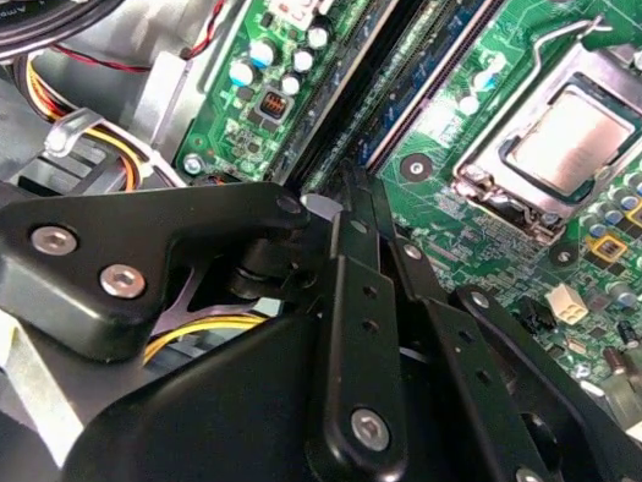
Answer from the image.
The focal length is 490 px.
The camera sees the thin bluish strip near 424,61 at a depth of 15.9 centimetres.
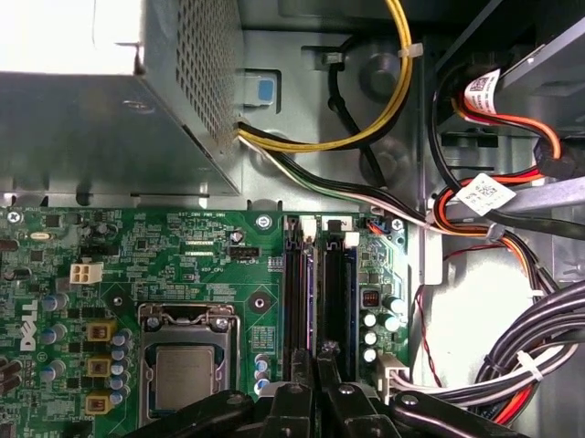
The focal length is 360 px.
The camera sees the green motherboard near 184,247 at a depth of 19.5 centimetres.
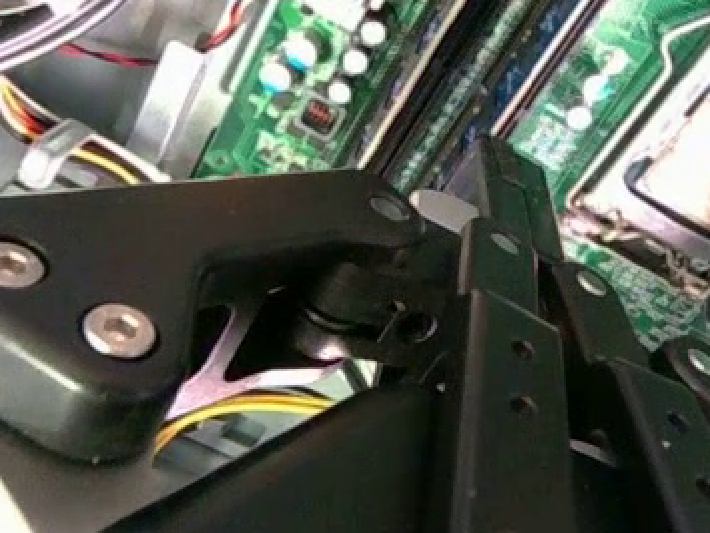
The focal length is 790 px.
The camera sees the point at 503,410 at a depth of 8.3 centimetres.
